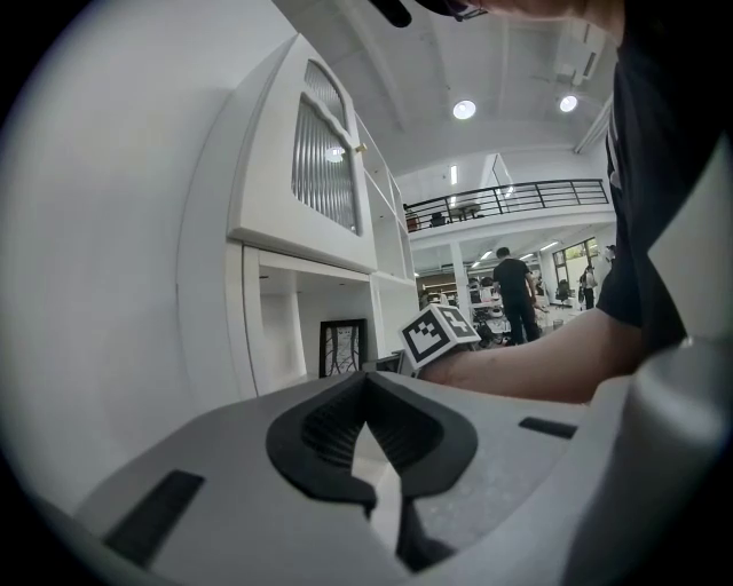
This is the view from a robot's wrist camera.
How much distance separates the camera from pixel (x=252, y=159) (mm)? About 119 mm.
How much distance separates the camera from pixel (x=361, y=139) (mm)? About 607 mm.
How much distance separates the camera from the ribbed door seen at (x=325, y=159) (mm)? About 252 mm.
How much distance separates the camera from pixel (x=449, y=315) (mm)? About 219 mm.
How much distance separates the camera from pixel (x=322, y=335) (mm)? About 389 mm.
